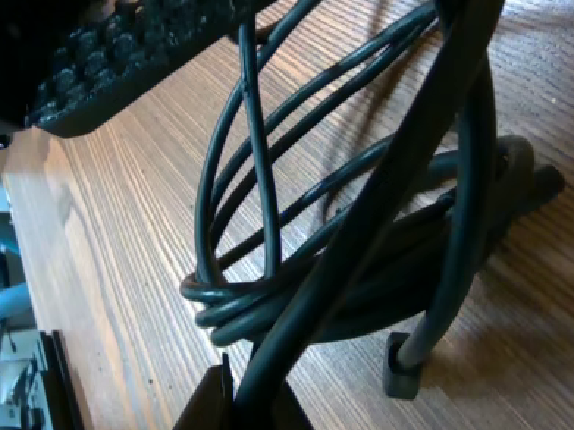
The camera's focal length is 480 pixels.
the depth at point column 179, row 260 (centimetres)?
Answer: I'd estimate 30.1 centimetres.
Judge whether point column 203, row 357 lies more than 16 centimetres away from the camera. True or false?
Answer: True
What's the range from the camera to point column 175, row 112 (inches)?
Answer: 12.6 inches from the camera.
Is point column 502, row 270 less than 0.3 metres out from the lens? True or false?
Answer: True
